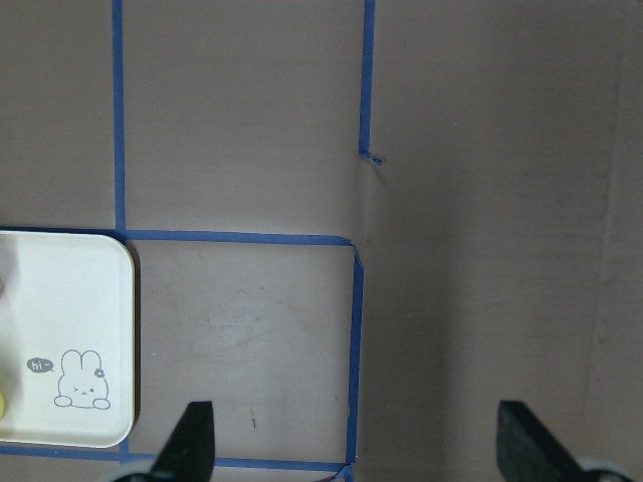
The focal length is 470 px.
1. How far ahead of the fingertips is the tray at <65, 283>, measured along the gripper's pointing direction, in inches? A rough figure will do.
I'd say 12in.
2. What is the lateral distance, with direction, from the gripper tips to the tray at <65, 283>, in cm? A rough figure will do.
Roughly 28cm to the left.
